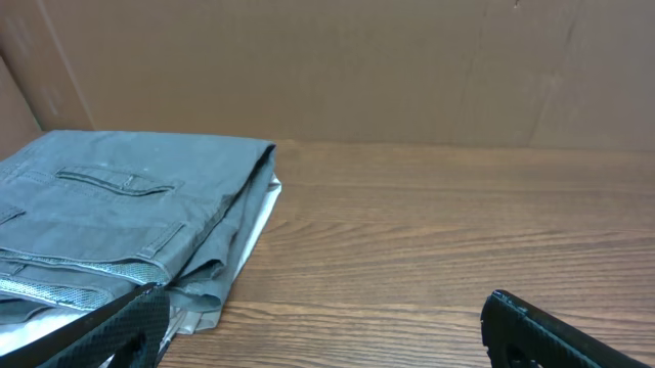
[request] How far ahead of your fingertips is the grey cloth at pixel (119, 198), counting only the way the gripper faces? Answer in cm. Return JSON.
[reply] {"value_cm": 20.9}
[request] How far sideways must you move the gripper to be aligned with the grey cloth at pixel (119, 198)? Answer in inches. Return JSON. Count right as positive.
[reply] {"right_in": -8.0}
